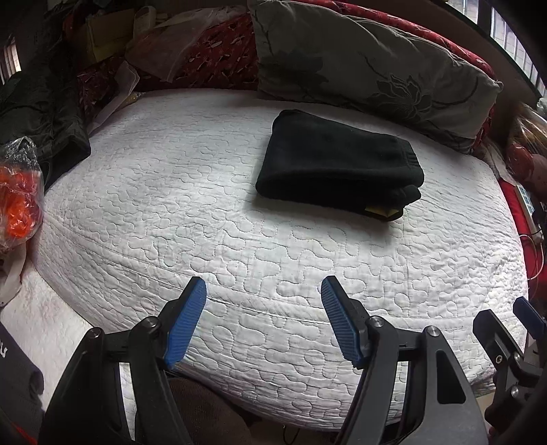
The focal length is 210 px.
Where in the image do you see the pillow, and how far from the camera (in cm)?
[369,64], 30.9 cm

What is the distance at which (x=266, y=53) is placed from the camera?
36.7cm

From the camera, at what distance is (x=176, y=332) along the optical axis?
0.07 metres

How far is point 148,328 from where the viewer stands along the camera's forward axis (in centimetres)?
6.7

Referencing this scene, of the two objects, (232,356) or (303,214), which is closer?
(232,356)

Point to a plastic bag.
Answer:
(19, 191)

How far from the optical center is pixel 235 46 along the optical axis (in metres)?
0.42

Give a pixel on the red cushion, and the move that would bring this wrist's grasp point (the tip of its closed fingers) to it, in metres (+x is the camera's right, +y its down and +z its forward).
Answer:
[219, 54], offset (-0.127, -0.517, 0.317)

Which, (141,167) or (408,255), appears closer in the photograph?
(408,255)

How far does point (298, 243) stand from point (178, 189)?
17.1 centimetres

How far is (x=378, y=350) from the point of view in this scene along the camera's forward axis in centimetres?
5.6

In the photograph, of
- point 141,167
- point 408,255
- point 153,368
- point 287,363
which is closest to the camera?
point 153,368

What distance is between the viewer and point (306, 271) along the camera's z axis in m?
0.21

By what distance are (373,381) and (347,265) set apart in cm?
17.5

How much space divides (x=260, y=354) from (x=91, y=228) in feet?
0.94

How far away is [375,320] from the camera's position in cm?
7.2

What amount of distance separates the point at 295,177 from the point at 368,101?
14.39 inches

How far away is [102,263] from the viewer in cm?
21.0

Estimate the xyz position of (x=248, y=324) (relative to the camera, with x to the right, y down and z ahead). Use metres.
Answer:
(-0.015, 0.097, 0.186)

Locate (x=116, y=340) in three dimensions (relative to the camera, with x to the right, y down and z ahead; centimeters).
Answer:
(-6.1, 4.8, 6.1)
